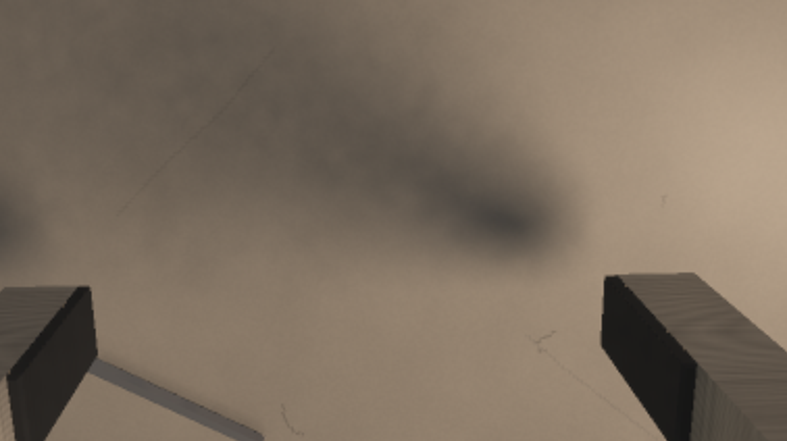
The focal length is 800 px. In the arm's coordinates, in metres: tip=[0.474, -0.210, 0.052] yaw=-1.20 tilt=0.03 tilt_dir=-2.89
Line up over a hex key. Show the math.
Hex key: at (128, 383)
Where the gripper would land: (345, 261)
Offset right in the image ≈ -0.045 m
Offset up in the image ≈ -0.024 m
Image right, in the arm's axes = (cos(yaw), sin(yaw)) = (cos(-1.20), sin(-1.20)) = (0.362, -0.932)
Image up, in the arm's axes = (-sin(yaw), cos(yaw)) = (0.932, 0.362)
Move = offset right × image right + offset up × image up = -0.045 × (0.362, -0.932) + (-0.024) × (0.932, 0.362) = (-0.039, 0.033) m
Goal = tip + move = (0.474, -0.210) + (-0.039, 0.033) = (0.435, -0.177) m
Distance to move = √((-0.039)² + 0.033²) = 0.051 m
Lined up already (within 0.02 m)? 0.051 ≥ 0.02, so no
